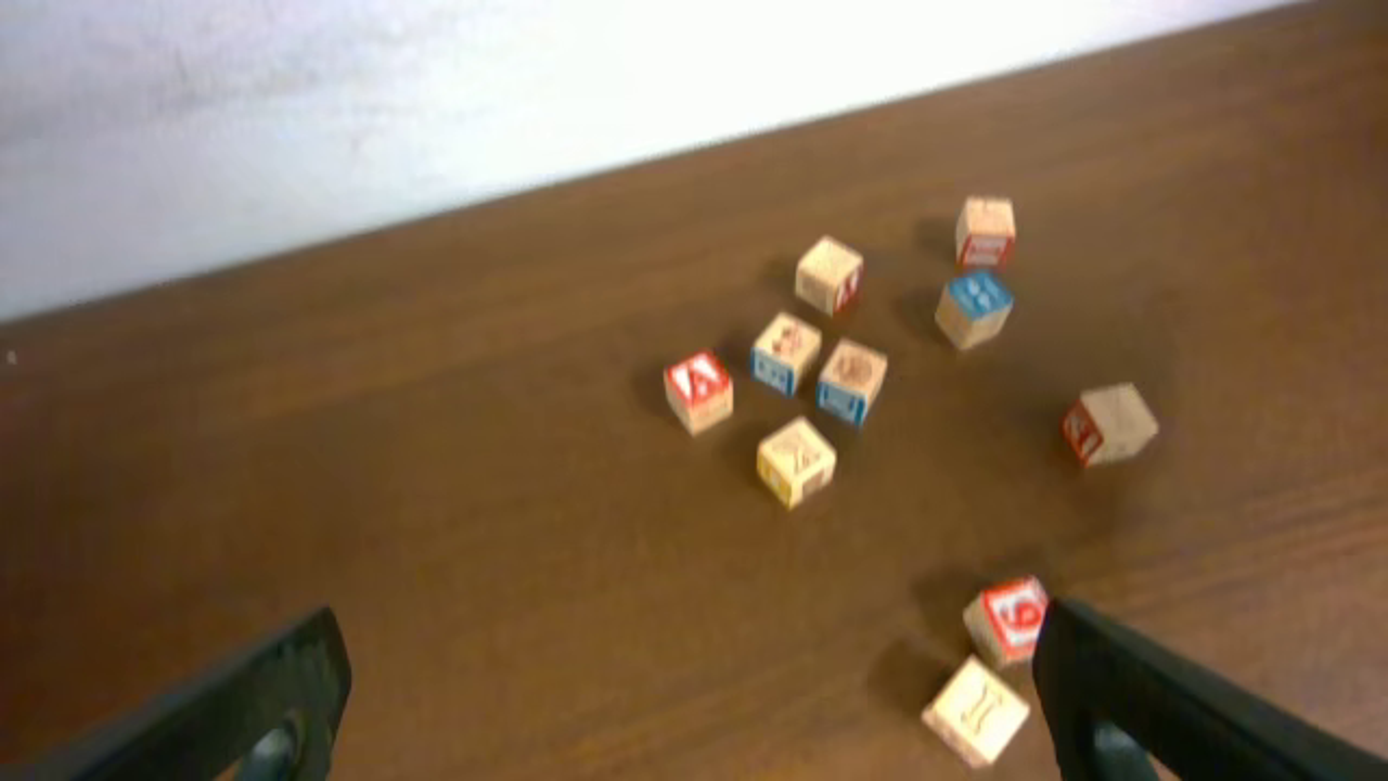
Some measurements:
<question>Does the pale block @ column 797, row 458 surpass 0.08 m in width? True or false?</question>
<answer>false</answer>
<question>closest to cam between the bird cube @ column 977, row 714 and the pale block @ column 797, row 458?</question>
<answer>bird cube</answer>
